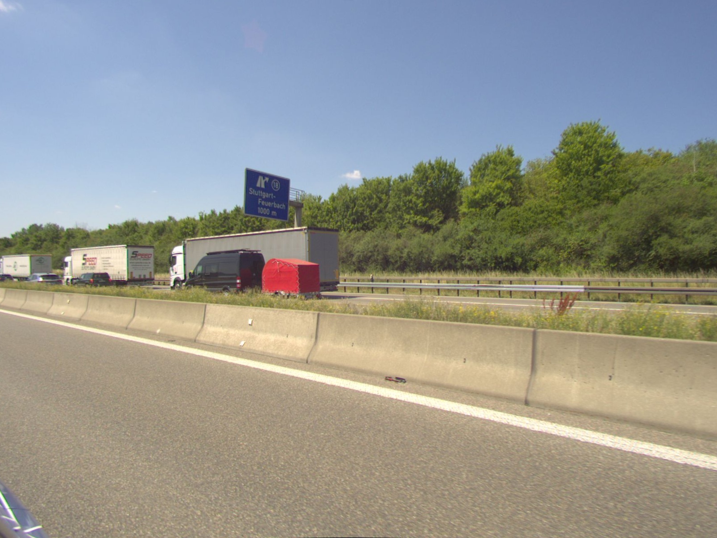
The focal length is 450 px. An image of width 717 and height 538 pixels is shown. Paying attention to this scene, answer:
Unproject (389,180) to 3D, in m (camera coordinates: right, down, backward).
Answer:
(3.88, -10.68, -55.55)

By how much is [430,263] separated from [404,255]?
131 inches

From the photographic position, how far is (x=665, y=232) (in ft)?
96.8

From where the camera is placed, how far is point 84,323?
43.9ft

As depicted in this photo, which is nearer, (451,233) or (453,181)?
(451,233)

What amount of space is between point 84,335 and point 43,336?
3.14 ft

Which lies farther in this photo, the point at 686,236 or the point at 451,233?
the point at 451,233

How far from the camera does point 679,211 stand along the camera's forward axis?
30.0 meters

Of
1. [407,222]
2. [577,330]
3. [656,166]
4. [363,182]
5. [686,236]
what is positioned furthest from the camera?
[363,182]

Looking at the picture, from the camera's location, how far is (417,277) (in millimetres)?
35434

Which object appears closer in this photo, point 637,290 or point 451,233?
point 637,290

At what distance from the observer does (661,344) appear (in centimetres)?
428

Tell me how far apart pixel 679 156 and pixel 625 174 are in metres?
6.90

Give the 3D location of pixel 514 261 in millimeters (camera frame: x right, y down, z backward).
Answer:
(12099, -552, -34944)

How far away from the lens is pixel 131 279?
40.5m

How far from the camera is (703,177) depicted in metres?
32.7

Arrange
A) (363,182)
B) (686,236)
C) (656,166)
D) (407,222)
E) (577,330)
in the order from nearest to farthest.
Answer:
(577,330)
(686,236)
(656,166)
(407,222)
(363,182)

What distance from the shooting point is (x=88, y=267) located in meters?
45.9

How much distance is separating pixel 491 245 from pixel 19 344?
109ft

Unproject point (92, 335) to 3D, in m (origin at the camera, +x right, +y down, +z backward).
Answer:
(-6.54, 1.59, -10.90)

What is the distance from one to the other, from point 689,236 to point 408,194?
25827mm

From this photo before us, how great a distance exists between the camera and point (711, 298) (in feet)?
73.0

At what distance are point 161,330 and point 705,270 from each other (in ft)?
105
